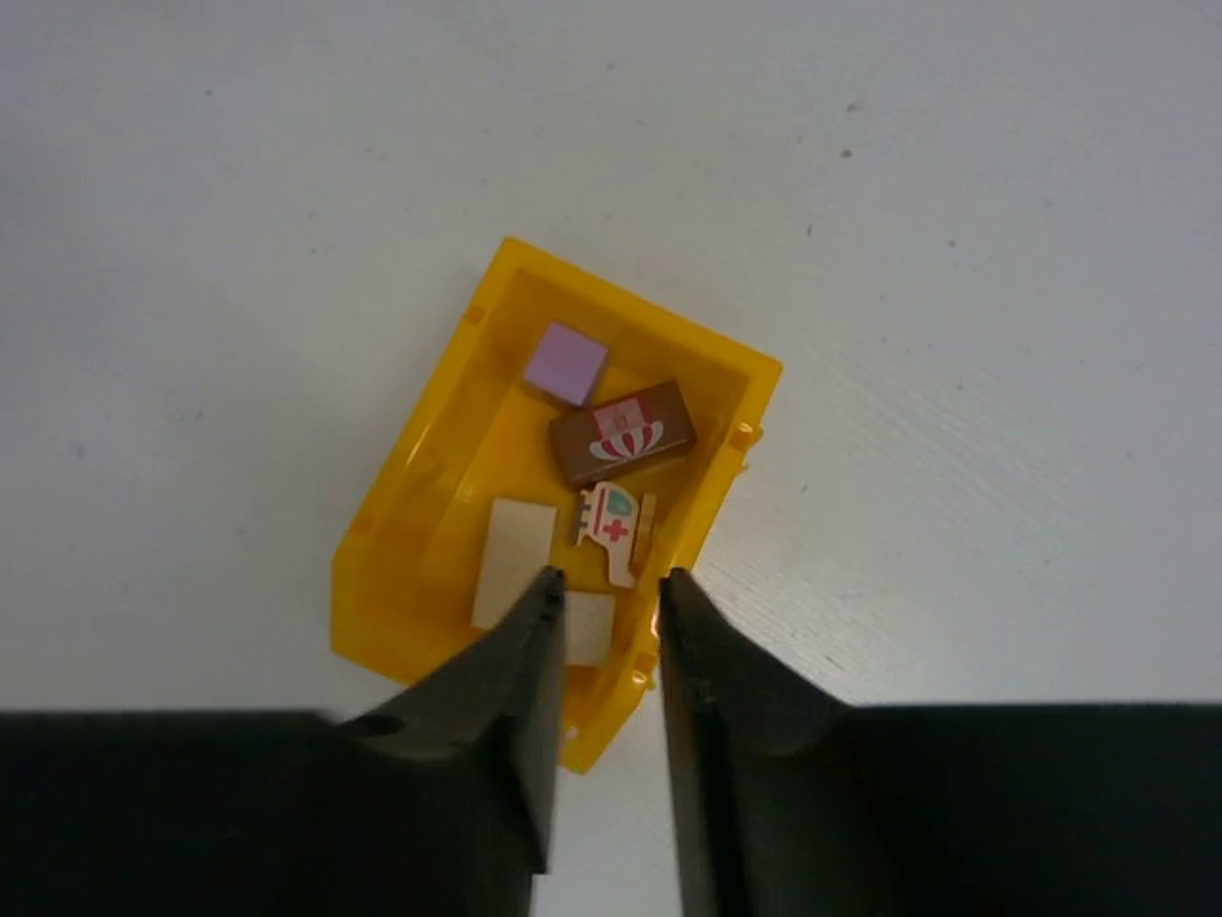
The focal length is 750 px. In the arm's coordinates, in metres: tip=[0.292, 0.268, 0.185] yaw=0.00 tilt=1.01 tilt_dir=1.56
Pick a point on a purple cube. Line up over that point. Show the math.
Purple cube: at (566, 363)
Going straight down, the gripper lands at: (607, 589)
Offset right in the picture: about -0.017 m
Offset up in the picture: about 0.097 m
Picture right, in the arm's axes = (cos(yaw), sin(yaw)) = (cos(0.00), sin(0.00)) = (1.000, 0.000)
Picture up, in the arm's axes = (-sin(yaw), cos(yaw)) = (0.000, 1.000)
Move = offset right * picture right + offset up * picture up = -0.017 * (1.000, 0.000) + 0.097 * (0.000, 1.000) = (-0.017, 0.097) m
Target = tip + move = (0.292, 0.268) + (-0.017, 0.097) = (0.275, 0.365) m
Distance to move = sqrt((-0.017)^2 + 0.097^2) = 0.098 m
Already lined up (within 0.02 m)? 0.098 >= 0.02, so no
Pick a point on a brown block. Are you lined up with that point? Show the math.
Brown block: at (604, 440)
Going straight down, the gripper lands at: (607, 589)
Offset right in the picture: about -0.001 m
Offset up in the picture: about 0.063 m
Picture right, in the arm's axes = (cos(yaw), sin(yaw)) = (cos(0.00), sin(0.00)) = (1.000, 0.000)
Picture up, in the arm's axes = (-sin(yaw), cos(yaw)) = (0.000, 1.000)
Move = offset right * picture right + offset up * picture up = -0.001 * (1.000, 0.000) + 0.063 * (0.000, 1.000) = (-0.001, 0.063) m
Target = tip + move = (0.292, 0.268) + (-0.001, 0.063) = (0.291, 0.331) m
Distance to move = sqrt((-0.001)^2 + 0.063^2) = 0.063 m
Lined up (within 0.02 m)? 0.063 >= 0.02, so no
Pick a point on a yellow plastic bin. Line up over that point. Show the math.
Yellow plastic bin: at (472, 444)
Going straight down, the gripper lands at: (607, 589)
Offset right in the picture: about -0.060 m
Offset up in the picture: about 0.066 m
Picture right, in the arm's axes = (cos(yaw), sin(yaw)) = (cos(0.00), sin(0.00)) = (1.000, 0.000)
Picture up, in the arm's axes = (-sin(yaw), cos(yaw)) = (0.000, 1.000)
Move = offset right * picture right + offset up * picture up = -0.060 * (1.000, 0.000) + 0.066 * (0.000, 1.000) = (-0.060, 0.066) m
Target = tip + move = (0.292, 0.268) + (-0.060, 0.066) = (0.232, 0.334) m
Distance to move = sqrt((-0.060)^2 + 0.066^2) = 0.089 m
Already lined up (within 0.02 m)? 0.089 >= 0.02, so no
